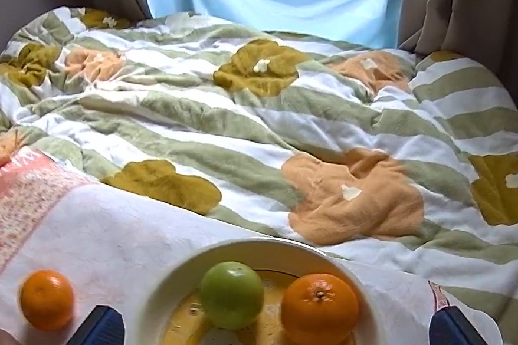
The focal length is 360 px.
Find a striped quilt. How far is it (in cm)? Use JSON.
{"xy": [391, 158], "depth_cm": 69.9}
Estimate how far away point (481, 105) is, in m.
0.790
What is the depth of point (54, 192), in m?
0.409
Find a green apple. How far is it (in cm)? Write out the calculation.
Location: (230, 289)
Edge pixels: (199, 296), (264, 296)
Size in the image = 264 - 199 = 65 px
Real size ≈ 5.0 cm
Depth = focal length × real size / size in the image = 360 × 5.0 / 65 = 27.7 cm
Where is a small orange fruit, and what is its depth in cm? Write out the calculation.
Location: (319, 305)
Edge pixels: (280, 311), (359, 311)
Size in the image = 359 - 280 = 79 px
Real size ≈ 5.9 cm
Depth = focal length × real size / size in the image = 360 × 5.9 / 79 = 26.9 cm
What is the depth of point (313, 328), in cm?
25.0
